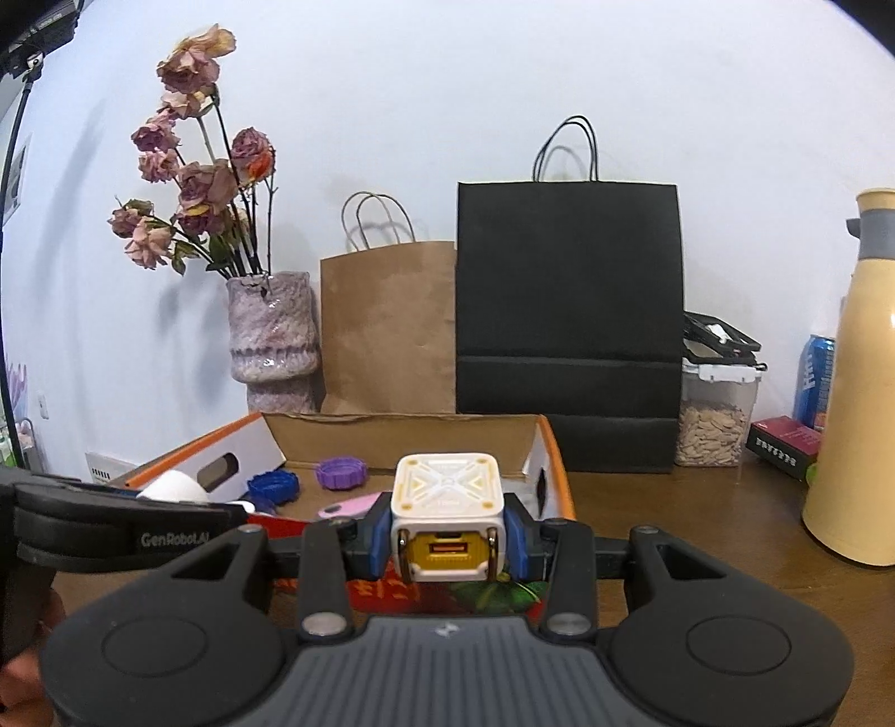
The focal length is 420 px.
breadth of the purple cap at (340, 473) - 5.4 cm
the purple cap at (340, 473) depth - 41.3 cm
